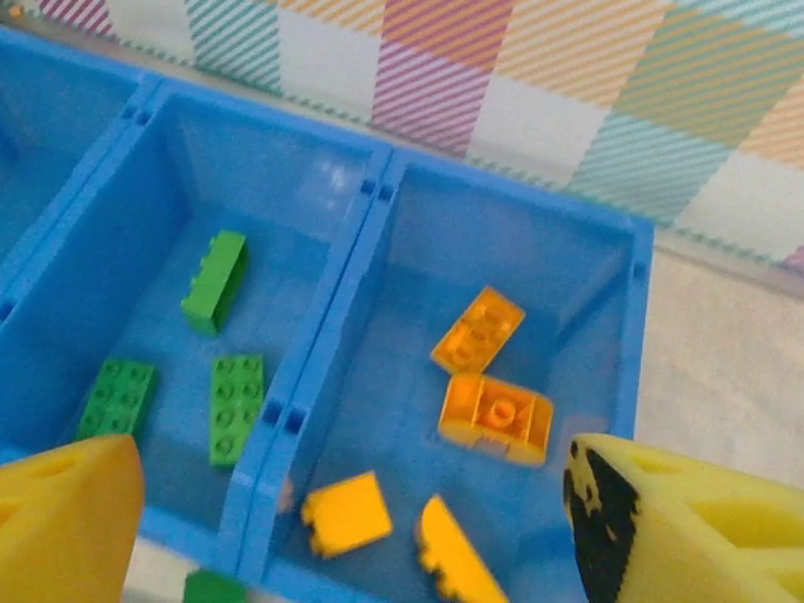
In the image, which direction should the green brick seen at x=124, y=390 be nudged to increase its distance from the orange lego seen at x=473, y=342, left or right?
=> left
If you walked around to the far side and faced the camera, would the orange lego seen at x=473, y=342 be on your left or right relative to the green brick seen at x=124, y=390?
=> left
If this photo were flipped upside down, would the green brick seen at x=124, y=390 appear above the green lego seen at x=215, y=286?
=> yes
Once the picture is rotated 180 degrees, which would have the larger top-origin y pixel value, the green brick seen at x=124, y=390 or the green lego seen at x=215, y=286?
=> the green lego
After a vertical flip of this frame, where would the green lego seen at x=215, y=286 appear: left or right?
=> left
